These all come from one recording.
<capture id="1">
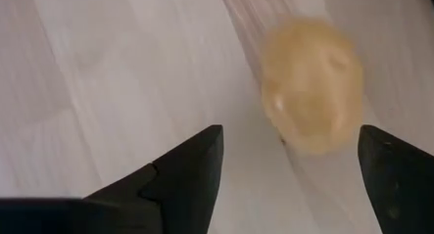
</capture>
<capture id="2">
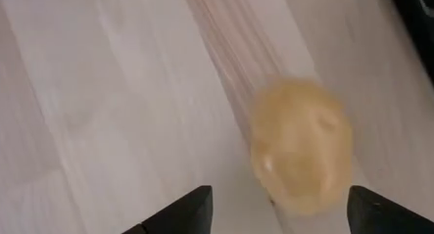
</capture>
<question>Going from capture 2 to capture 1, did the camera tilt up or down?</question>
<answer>down</answer>
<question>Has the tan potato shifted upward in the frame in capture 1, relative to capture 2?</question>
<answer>yes</answer>
